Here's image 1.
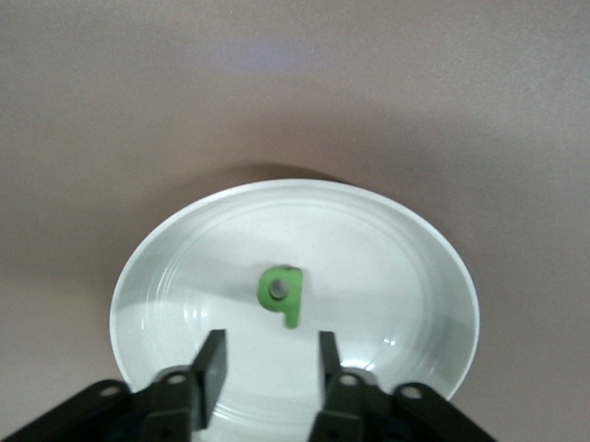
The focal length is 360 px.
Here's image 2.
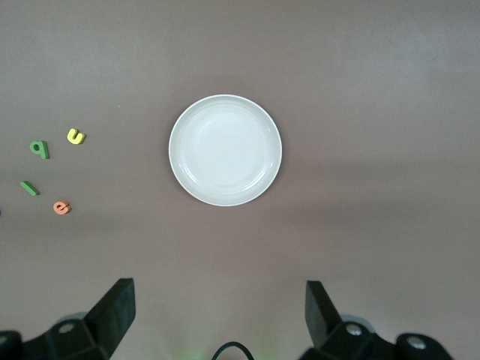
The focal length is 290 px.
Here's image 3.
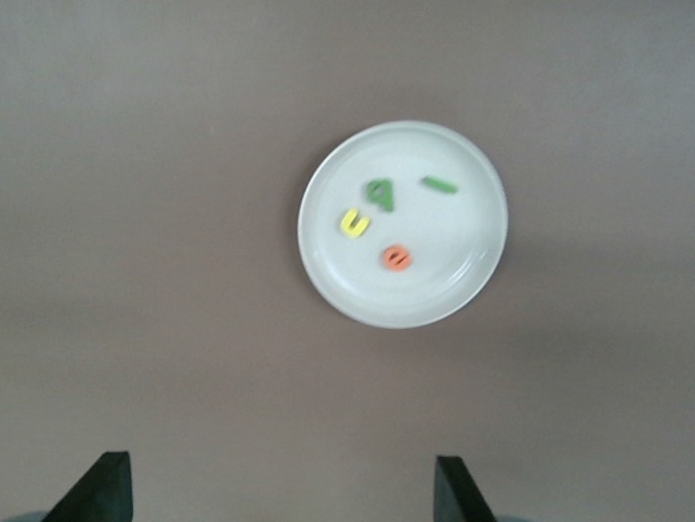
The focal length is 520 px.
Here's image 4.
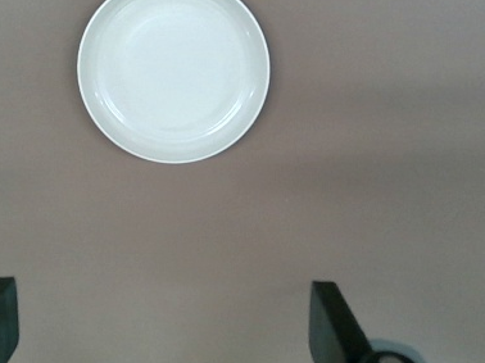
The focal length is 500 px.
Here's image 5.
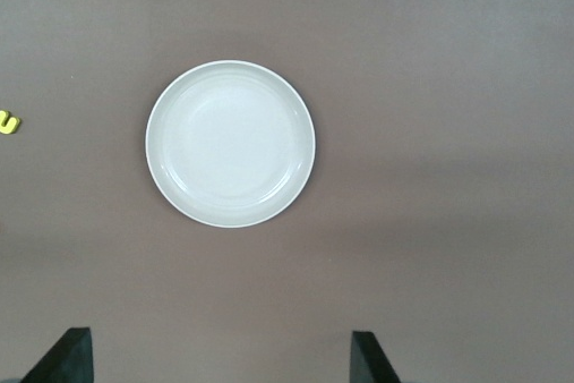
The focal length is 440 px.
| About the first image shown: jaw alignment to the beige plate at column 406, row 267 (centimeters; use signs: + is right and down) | 7, -3 |
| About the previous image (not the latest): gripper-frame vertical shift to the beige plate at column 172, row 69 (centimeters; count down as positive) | -6 |
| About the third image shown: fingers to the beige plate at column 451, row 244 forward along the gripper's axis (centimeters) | 36 |
